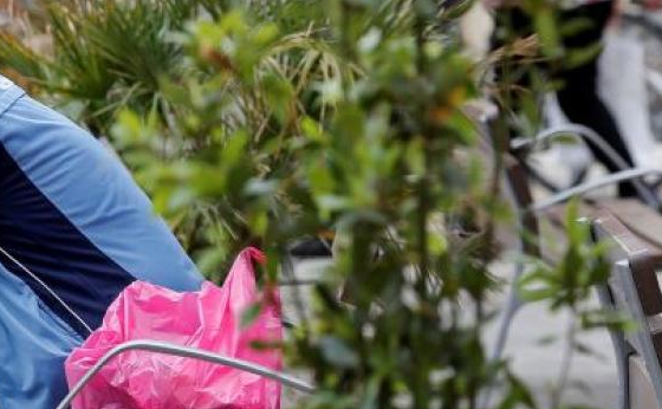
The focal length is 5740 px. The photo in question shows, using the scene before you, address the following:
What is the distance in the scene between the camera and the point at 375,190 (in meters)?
6.79

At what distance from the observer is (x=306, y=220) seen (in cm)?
701

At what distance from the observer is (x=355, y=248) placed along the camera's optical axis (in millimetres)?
6875

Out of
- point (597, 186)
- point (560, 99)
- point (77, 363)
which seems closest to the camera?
point (77, 363)

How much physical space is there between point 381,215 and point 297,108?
5.11 meters

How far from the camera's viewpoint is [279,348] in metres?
7.05

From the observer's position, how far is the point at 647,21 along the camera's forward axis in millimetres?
25762

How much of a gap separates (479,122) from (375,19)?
119 centimetres

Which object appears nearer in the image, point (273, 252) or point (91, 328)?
point (273, 252)

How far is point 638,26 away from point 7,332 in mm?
16019

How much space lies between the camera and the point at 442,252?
7.17 metres

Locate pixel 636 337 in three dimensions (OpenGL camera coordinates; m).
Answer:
(0.55, -0.24, -10.35)

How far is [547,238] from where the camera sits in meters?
8.03

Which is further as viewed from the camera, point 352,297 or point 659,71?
point 659,71

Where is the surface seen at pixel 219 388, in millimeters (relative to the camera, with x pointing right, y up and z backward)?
(-202, -333, -10411)

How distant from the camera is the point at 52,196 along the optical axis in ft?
36.1

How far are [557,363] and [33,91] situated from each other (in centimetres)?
412

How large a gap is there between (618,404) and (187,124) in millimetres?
4453

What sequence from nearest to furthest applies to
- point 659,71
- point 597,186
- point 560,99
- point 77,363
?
point 77,363, point 597,186, point 560,99, point 659,71

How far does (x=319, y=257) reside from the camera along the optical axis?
16690 mm

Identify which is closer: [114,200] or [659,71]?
[114,200]

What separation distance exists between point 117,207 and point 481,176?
4196mm

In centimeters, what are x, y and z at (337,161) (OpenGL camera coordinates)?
(1, 5, -687)
